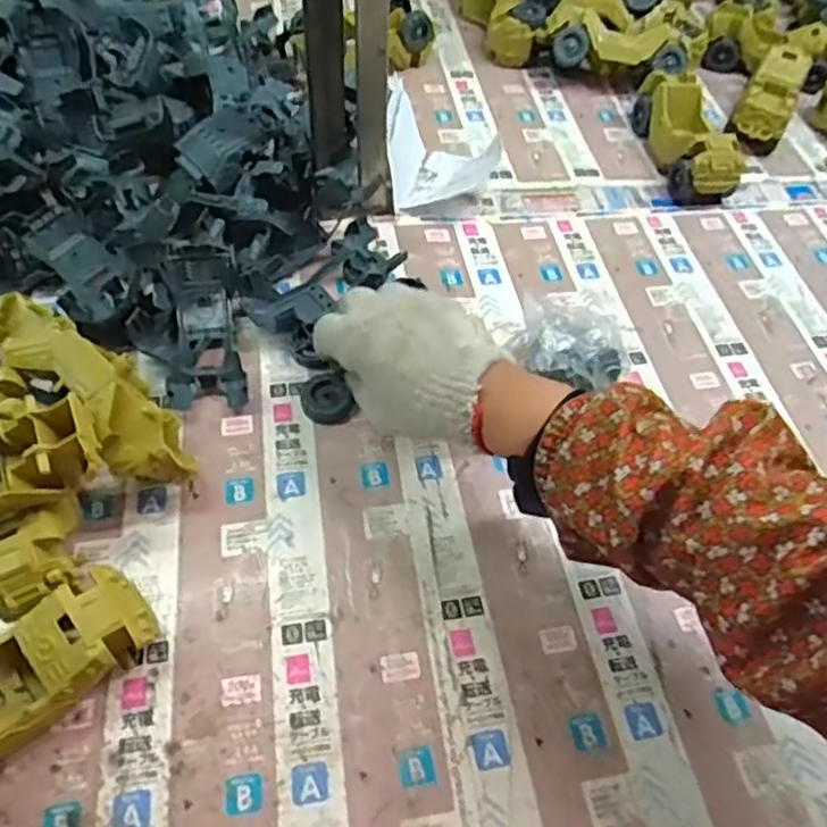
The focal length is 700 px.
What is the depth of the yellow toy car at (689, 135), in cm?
69.8
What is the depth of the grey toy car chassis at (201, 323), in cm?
54.3
